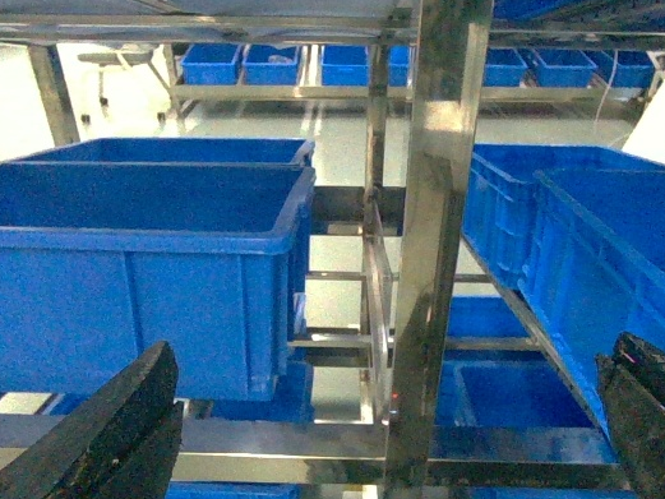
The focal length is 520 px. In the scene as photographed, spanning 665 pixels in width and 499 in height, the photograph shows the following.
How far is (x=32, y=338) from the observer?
0.484 meters

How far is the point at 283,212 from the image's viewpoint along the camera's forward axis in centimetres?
49.8

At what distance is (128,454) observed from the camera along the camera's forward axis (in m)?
0.081

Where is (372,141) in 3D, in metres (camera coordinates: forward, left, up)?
(1.058, -0.082, 0.224)

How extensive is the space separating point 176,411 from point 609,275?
45.2cm

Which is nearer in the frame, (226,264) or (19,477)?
(19,477)

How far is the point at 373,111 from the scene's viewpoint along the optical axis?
1041mm

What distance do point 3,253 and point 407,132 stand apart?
1.204 ft

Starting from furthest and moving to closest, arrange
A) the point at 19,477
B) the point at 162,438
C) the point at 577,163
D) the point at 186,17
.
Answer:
the point at 577,163
the point at 186,17
the point at 162,438
the point at 19,477

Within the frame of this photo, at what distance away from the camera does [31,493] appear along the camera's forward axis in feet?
0.214

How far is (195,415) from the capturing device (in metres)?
0.496

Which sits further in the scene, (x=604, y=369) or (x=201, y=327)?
(x=201, y=327)

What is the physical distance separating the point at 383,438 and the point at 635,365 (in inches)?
15.80

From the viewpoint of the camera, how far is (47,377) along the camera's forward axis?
0.499m

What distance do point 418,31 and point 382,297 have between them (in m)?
0.519

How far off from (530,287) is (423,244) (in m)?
0.399

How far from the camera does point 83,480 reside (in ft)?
0.233

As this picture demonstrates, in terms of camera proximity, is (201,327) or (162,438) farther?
(201,327)

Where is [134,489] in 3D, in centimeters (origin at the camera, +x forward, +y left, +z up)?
(8.2, 3.1, -3.8)

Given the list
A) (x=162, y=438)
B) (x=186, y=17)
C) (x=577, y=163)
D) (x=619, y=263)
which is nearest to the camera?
(x=162, y=438)

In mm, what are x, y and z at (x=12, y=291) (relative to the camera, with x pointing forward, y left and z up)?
(466, 285, -37)

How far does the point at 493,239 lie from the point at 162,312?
0.528 m

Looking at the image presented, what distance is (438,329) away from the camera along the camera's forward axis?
0.368 meters
